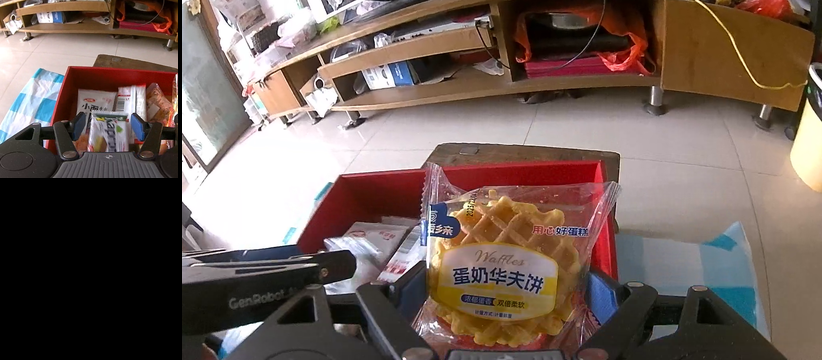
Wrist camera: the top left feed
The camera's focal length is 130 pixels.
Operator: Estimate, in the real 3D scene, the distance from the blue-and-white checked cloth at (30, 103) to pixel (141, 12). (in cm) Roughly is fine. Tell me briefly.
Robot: The blue-and-white checked cloth at (30, 103) and pixel (141, 12) are 76 centimetres apart.
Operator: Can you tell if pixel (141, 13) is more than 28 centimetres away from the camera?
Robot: yes
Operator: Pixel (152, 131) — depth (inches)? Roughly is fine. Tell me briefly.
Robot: The distance from the camera to pixel (152, 131) is 3 inches.
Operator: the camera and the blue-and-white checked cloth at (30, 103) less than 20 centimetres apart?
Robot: no
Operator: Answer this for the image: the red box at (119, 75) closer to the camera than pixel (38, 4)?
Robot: yes
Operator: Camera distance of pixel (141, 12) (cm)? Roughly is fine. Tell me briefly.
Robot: From the viewpoint of this photo, pixel (141, 12) is 65 centimetres away.
